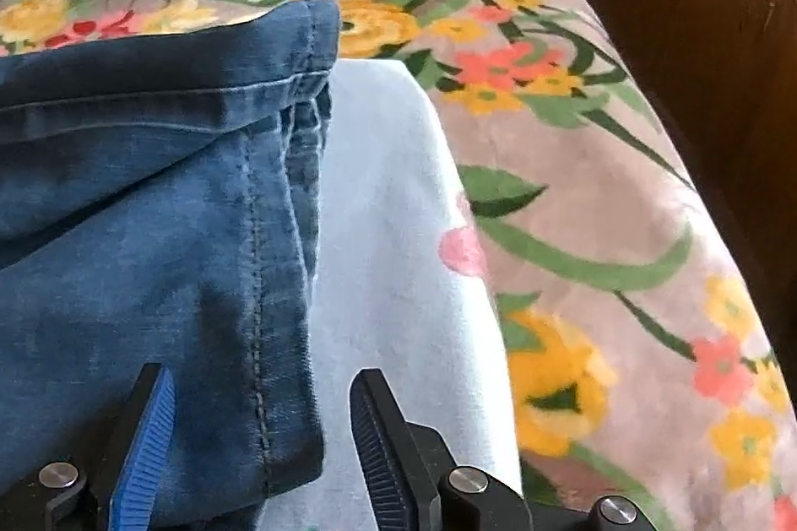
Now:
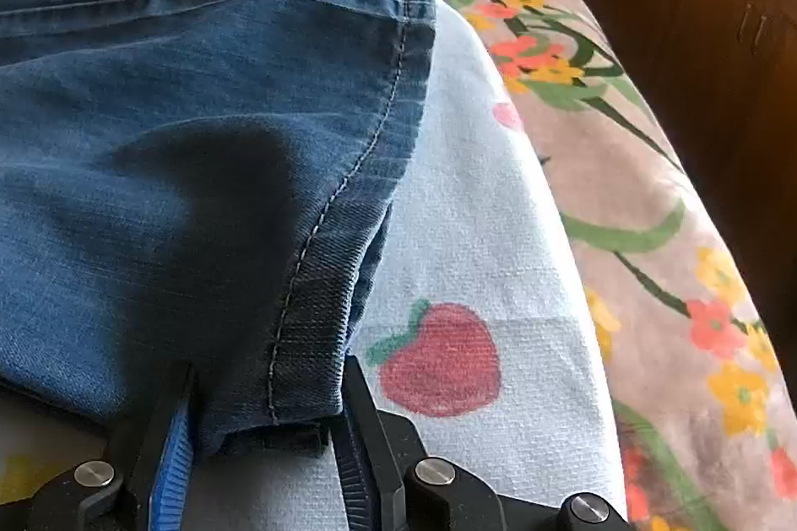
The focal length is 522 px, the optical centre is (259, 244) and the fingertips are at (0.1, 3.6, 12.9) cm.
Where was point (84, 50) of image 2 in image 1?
out of view
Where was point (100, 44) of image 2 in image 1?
out of view
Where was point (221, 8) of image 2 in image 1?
[97, 117]
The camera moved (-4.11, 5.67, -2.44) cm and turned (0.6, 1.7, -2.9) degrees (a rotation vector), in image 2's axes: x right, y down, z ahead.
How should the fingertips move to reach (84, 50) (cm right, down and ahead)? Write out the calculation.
Match in image 1: out of view, so can't triangulate
Depth: about 19.1 cm
Right of the camera: about -7.1 cm
Down from the camera: about -7.8 cm
From the fingertips = (right, down, depth) - fingertips = (-7.1, -7.8, 19.1) - (0.1, 3.6, 12.9) = (-7.2, -11.4, 6.2) cm
Is that point where the fingertips would close? no
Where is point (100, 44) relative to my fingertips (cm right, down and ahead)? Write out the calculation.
Match in image 1: out of view, so can't triangulate
Depth: about 20.6 cm
Right of the camera: about -6.9 cm
Down from the camera: about -8.6 cm
From the fingertips = (right, down, depth) - fingertips = (-6.9, -8.6, 20.6) - (0.1, 3.6, 12.9) = (-7.0, -12.2, 7.7) cm
Is that point where the fingertips would close? no
